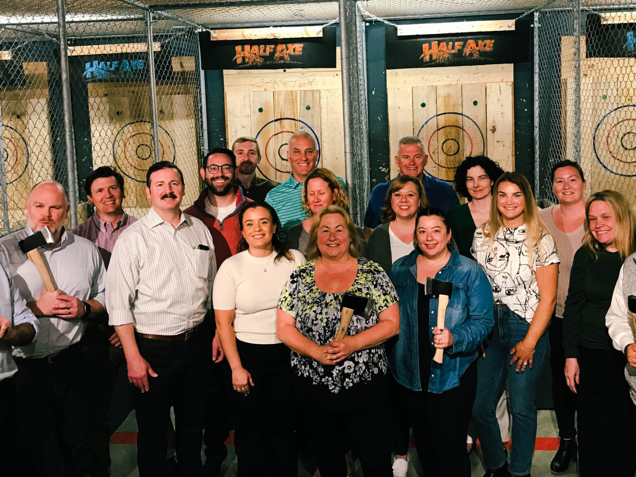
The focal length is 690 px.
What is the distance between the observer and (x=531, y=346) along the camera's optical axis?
3.52 m

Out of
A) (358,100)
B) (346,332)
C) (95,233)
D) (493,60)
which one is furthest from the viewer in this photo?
(493,60)

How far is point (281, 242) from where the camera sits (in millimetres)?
3828

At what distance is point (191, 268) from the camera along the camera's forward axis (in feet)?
12.3

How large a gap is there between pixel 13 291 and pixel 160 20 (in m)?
3.99

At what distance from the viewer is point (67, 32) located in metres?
7.58

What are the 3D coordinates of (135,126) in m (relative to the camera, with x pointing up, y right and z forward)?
(1.28, -2.07, 7.92)

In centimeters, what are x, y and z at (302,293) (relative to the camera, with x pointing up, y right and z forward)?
(-27, -7, 342)

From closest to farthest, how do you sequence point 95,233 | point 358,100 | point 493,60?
point 95,233 < point 358,100 < point 493,60

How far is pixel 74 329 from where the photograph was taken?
367 centimetres

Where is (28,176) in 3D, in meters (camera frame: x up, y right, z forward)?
(0.71, -3.31, 7.97)

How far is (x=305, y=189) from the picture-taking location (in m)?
4.32

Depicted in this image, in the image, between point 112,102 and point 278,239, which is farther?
point 112,102

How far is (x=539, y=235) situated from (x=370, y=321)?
1.03 m

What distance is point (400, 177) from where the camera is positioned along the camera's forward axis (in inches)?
165

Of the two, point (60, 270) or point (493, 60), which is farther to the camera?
point (493, 60)

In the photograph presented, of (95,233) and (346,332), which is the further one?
(95,233)

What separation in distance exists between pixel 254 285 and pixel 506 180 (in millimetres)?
1451

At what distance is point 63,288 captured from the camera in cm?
366

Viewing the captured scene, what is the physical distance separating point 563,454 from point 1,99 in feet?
23.1

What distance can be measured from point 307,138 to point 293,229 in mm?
1012

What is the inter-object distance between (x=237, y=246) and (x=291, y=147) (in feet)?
3.45

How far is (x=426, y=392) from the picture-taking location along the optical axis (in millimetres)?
3419
